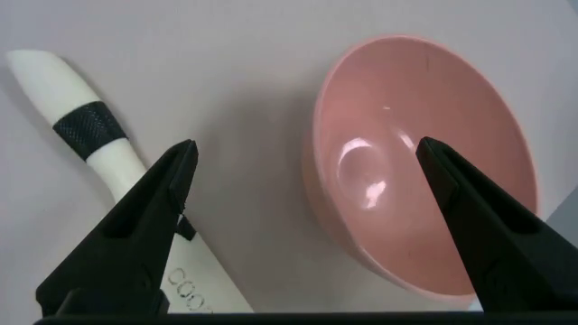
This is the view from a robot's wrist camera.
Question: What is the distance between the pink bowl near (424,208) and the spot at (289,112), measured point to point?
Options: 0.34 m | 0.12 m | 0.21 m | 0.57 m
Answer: 0.12 m

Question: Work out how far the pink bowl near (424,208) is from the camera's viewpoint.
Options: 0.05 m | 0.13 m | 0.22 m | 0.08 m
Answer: 0.22 m

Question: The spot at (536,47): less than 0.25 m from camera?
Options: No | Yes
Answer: No

